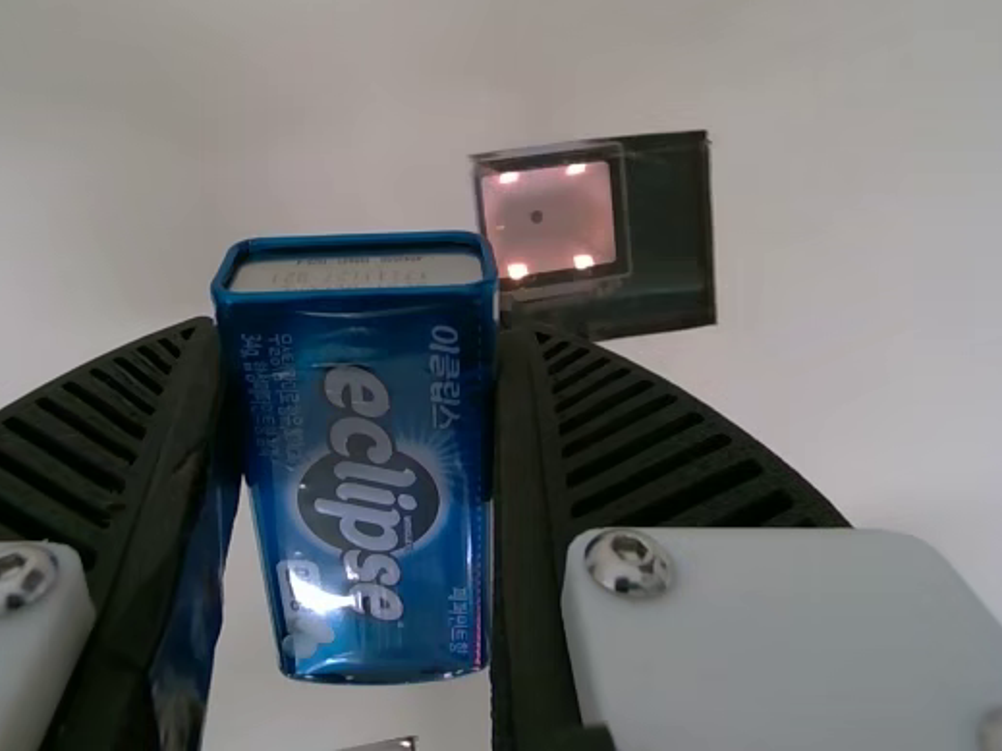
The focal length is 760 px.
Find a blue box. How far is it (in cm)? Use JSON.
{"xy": [356, 336], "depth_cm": 10.7}
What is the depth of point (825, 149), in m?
0.22
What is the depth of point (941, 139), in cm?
21.8
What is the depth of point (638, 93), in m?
0.21
